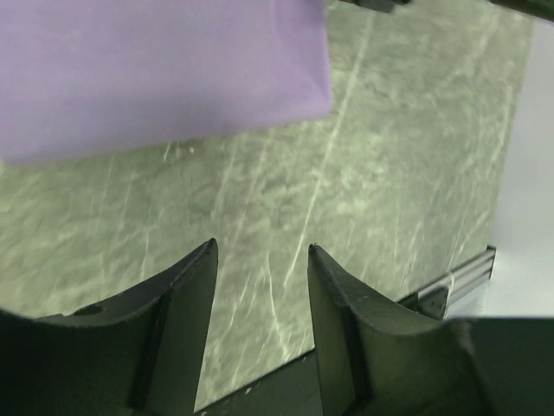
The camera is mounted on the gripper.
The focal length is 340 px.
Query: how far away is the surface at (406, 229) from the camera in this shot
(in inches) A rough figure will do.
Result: 18 inches
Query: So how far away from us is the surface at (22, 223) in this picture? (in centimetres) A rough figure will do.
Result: 21 centimetres
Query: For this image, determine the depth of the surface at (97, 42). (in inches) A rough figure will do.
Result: 8 inches
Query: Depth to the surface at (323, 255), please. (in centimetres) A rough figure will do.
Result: 13 centimetres
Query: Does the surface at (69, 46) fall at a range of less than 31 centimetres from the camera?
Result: yes
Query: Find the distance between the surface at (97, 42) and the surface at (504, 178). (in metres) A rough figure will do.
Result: 0.68 metres
